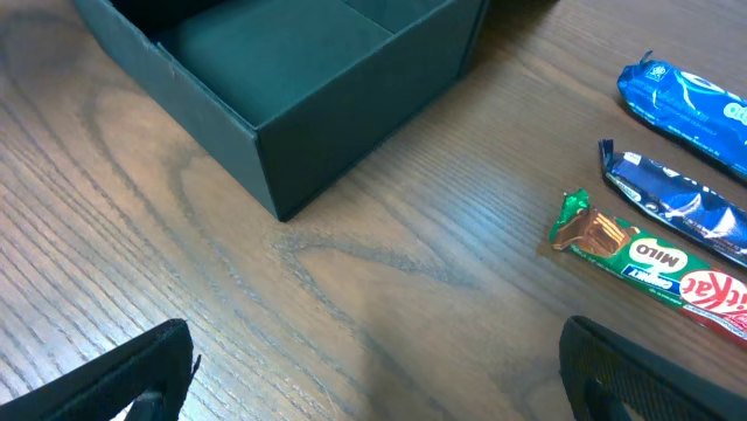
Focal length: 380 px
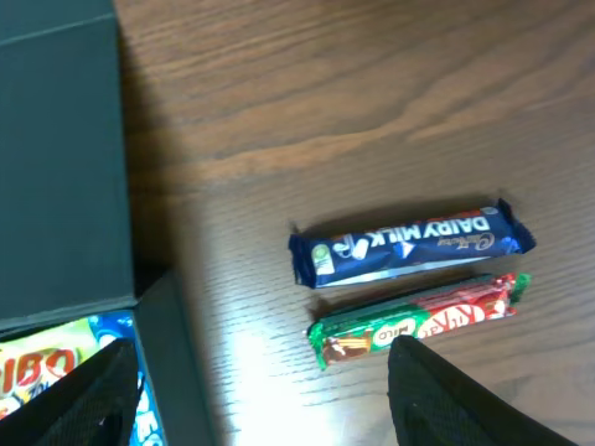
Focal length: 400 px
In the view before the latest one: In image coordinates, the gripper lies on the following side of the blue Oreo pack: left.
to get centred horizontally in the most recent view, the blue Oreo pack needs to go left.
